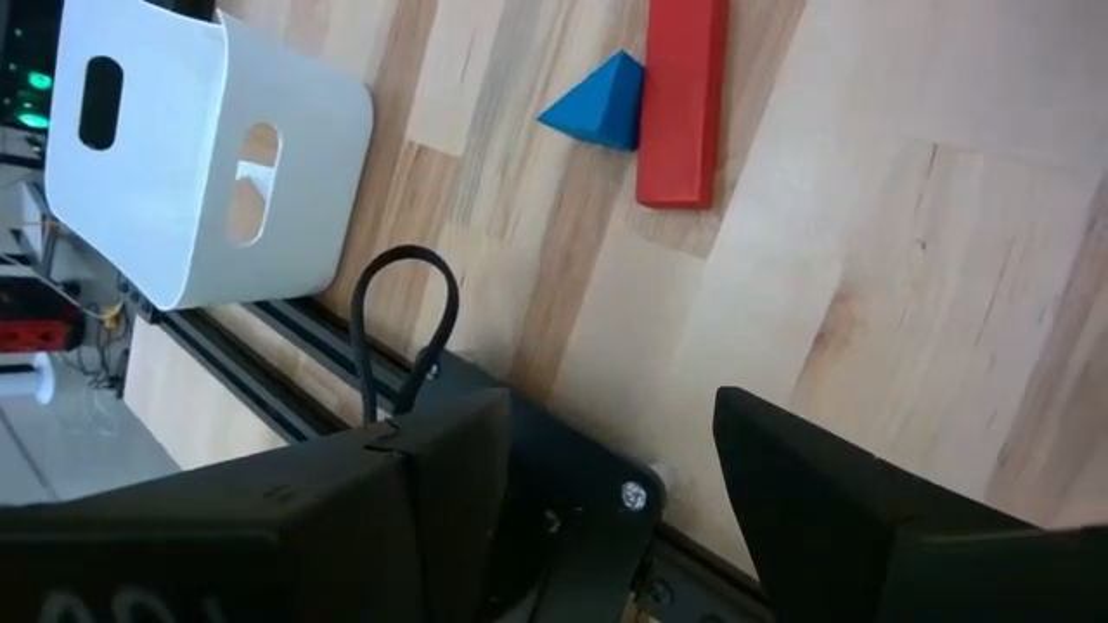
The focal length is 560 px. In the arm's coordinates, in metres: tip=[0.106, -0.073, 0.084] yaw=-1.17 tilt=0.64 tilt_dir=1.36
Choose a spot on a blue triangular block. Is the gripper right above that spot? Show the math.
Blue triangular block: pixel (591, 104)
Where the gripper would land: (744, 371)
Gap right in the picture ≈ -0.046 m
Gap up in the picture ≈ 0.096 m
Picture right, in the arm's axes = (cos(yaw), sin(yaw)) = (cos(-1.17), sin(-1.17)) = (0.390, -0.921)
Picture up, in the arm's axes = (-sin(yaw), cos(yaw)) = (0.921, 0.390)
Move = gap right × picture right + gap up × picture up = -0.046 × (0.390, -0.921) + 0.096 × (0.921, 0.390) = (0.070, 0.080) m
Target = tip + move = (0.106, -0.073) + (0.070, 0.080) = (0.176, 0.007) m
Distance to move = √(0.070² + 0.080²) = 0.106 m
Lined up (within 0.02 m)? 0.106 ≥ 0.02, so no
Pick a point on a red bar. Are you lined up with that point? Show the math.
Red bar: pixel (681, 96)
Where the gripper would land: (744, 371)
Gap right in the picture ≈ -0.018 m
Gap up in the picture ≈ 0.098 m
Picture right, in the arm's axes = (cos(yaw), sin(yaw)) = (cos(-1.17), sin(-1.17)) = (0.390, -0.921)
Picture up, in the arm's axes = (-sin(yaw), cos(yaw)) = (0.921, 0.390)
Move = gap right × picture right + gap up × picture up = -0.018 × (0.390, -0.921) + 0.098 × (0.921, 0.390) = (0.083, 0.055) m
Target = tip + move = (0.106, -0.073) + (0.083, 0.055) = (0.189, -0.018) m
Distance to move = √(0.083² + 0.055²) = 0.100 m
Lined up (within 0.02 m)? 0.100 ≥ 0.02, so no
